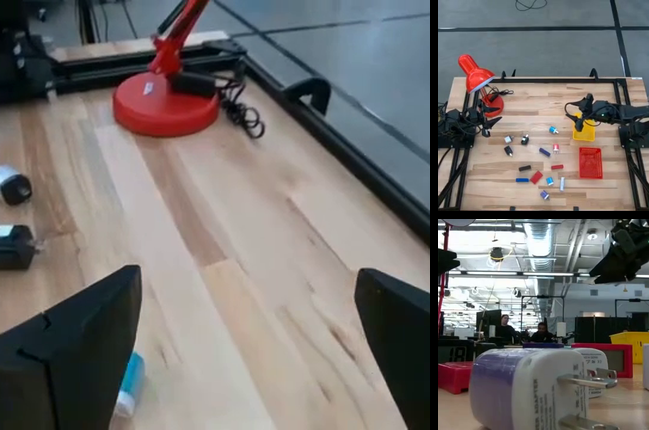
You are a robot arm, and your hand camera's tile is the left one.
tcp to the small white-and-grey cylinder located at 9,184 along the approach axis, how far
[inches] 11 in
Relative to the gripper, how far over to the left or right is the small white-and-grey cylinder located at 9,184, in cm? left 22 cm
